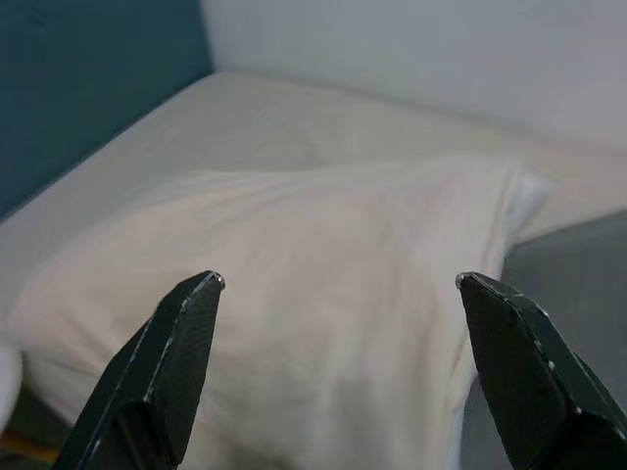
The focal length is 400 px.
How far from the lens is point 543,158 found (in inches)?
33.52

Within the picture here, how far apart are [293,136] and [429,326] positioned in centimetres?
72.7

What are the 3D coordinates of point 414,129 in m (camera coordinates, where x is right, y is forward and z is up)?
(0.224, 0.924, 0.241)

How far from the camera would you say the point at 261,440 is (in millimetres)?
292

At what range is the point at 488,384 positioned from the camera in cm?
9.5

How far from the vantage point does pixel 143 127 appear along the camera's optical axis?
94.8 cm

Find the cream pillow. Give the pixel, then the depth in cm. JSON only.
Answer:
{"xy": [323, 295], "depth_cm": 29.8}

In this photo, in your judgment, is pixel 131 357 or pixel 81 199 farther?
pixel 81 199

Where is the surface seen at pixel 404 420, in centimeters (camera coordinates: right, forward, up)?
(5.0, 23.0, -10.7)

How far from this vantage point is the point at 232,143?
0.891m

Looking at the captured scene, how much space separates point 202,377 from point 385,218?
0.838 feet

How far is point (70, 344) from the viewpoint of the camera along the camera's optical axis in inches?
17.11

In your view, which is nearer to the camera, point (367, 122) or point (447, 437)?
point (447, 437)

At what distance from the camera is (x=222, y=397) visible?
0.352 m

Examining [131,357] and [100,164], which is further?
[100,164]

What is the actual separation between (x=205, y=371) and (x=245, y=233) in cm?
30.1

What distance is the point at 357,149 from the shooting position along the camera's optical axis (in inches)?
34.19

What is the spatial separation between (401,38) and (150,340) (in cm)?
95.3
